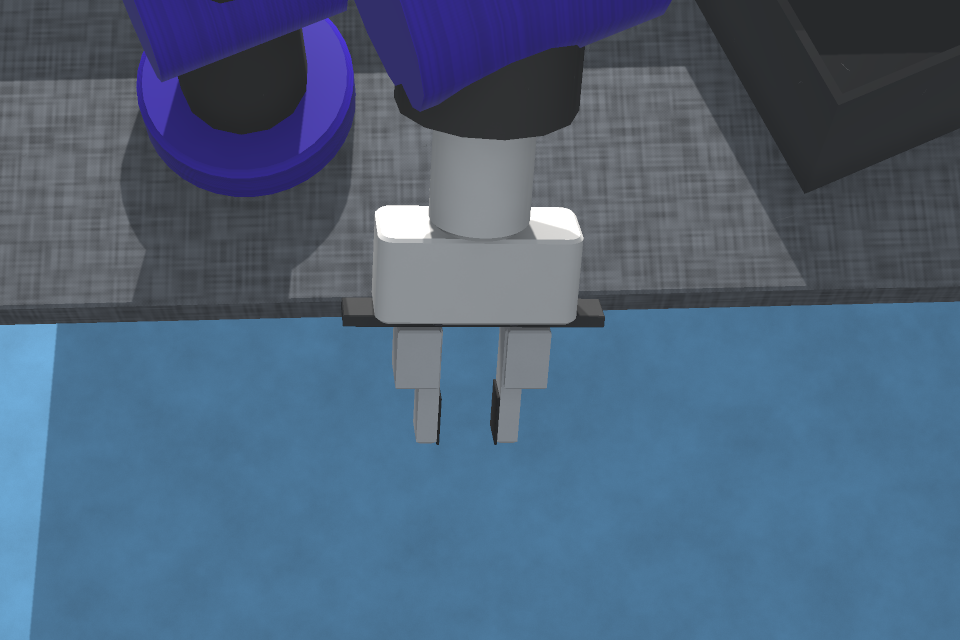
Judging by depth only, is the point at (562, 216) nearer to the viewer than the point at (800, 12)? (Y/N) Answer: Y
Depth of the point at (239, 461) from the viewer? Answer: 188 centimeters
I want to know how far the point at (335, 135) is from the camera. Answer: 123 centimeters
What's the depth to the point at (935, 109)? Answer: 122 centimeters
